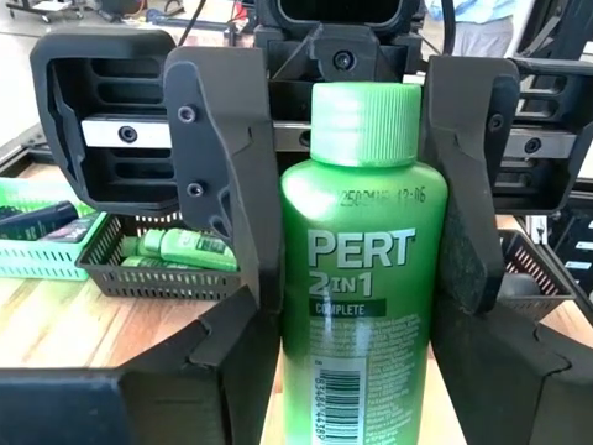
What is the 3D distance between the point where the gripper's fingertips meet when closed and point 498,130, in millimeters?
72

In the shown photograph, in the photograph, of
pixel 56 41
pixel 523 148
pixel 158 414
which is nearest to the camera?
pixel 158 414

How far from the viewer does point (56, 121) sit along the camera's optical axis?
0.426 ft

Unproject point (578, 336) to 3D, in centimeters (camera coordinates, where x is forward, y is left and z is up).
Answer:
(40.2, -29.8, -12.1)

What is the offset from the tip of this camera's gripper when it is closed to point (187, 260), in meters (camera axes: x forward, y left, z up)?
(0.295, 0.124, -0.017)

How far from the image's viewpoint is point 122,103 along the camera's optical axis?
14.1 centimetres

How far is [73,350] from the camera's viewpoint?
0.36m

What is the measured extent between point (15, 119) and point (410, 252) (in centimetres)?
338.6

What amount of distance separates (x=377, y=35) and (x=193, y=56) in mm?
70

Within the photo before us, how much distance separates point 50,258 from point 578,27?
2.127ft

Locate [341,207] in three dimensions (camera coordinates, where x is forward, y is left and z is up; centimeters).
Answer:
(8.0, -0.9, 0.3)

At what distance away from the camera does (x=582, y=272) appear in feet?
2.21

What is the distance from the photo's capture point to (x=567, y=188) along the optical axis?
0.483 feet

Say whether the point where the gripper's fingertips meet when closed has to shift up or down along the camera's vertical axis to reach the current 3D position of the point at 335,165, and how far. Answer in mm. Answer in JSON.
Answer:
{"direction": "up", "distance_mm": 32}

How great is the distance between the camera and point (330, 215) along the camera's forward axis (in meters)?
0.08

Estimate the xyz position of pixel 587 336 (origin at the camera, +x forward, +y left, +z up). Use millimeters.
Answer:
(403, -308, -121)

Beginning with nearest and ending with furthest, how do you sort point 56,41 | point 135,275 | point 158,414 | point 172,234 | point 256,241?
point 158,414 < point 256,241 < point 56,41 < point 135,275 < point 172,234

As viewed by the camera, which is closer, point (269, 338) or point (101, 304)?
point (269, 338)

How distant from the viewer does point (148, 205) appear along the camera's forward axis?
155 mm

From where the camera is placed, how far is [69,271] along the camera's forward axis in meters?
0.41

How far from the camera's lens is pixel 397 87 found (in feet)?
0.26

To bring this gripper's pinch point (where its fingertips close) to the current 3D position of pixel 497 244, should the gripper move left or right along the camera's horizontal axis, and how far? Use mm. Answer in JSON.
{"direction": "right", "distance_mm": 25}

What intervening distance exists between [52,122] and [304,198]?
0.10 metres

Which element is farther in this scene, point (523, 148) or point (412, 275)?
point (523, 148)

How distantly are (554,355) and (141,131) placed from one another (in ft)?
0.43

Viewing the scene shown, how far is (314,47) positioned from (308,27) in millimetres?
13
